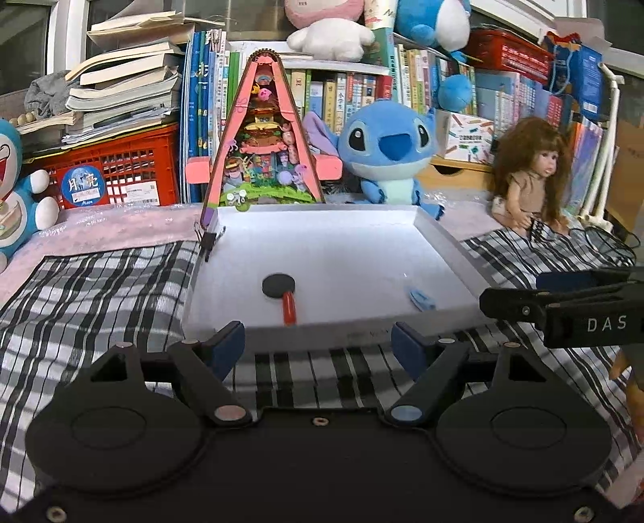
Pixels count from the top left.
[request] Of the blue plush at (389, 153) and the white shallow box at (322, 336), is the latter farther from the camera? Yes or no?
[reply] No
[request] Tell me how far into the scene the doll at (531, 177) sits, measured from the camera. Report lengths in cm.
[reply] About 46.5 cm
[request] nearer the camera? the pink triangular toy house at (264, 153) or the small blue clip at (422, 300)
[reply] The small blue clip
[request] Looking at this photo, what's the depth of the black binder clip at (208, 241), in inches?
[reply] About 12.2 in
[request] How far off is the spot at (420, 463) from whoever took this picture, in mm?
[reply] About 43 mm
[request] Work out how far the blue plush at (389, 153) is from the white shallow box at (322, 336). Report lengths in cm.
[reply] About 27.4 cm
